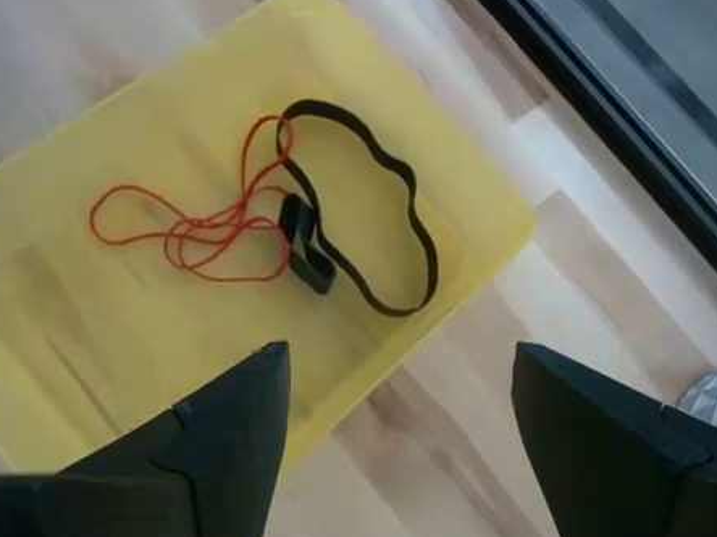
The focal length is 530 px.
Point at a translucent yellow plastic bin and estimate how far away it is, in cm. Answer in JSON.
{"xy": [62, 329], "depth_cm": 27.9}
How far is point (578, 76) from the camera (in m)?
0.366
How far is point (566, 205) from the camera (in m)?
0.356
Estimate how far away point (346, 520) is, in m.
0.281
